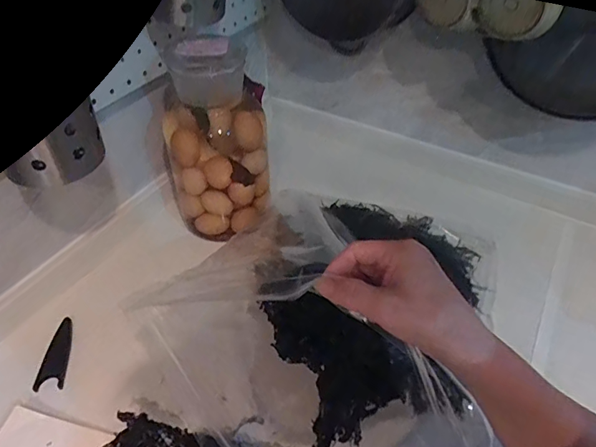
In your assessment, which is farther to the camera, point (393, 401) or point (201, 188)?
point (201, 188)

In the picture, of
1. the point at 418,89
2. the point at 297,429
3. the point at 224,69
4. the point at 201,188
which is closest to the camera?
the point at 297,429

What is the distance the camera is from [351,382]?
45.8cm

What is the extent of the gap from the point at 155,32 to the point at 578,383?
704mm

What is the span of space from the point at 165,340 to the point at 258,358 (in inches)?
4.91

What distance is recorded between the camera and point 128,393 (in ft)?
1.749

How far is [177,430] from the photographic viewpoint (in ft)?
1.620

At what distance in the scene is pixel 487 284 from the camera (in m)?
0.599

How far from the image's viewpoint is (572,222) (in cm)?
72.0

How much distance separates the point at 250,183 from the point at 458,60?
0.362 meters

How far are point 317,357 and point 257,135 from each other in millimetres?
324

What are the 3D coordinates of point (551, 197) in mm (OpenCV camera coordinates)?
(400, -41, 727)

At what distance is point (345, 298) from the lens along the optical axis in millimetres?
323

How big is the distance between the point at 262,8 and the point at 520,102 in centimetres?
49.0

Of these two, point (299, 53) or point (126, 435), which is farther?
point (299, 53)

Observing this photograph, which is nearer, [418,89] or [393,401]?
[393,401]

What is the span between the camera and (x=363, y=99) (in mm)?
905

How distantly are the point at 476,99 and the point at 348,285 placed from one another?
1.785 ft

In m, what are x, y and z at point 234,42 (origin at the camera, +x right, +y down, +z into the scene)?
(-0.081, -0.228, 0.582)

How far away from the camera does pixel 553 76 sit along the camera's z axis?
20.35 inches

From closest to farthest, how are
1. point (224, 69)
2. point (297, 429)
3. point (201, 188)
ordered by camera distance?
point (297, 429)
point (224, 69)
point (201, 188)

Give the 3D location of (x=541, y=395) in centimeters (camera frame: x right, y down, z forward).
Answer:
(16.1, 11.3, 30.4)

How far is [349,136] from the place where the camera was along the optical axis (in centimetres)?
91.7
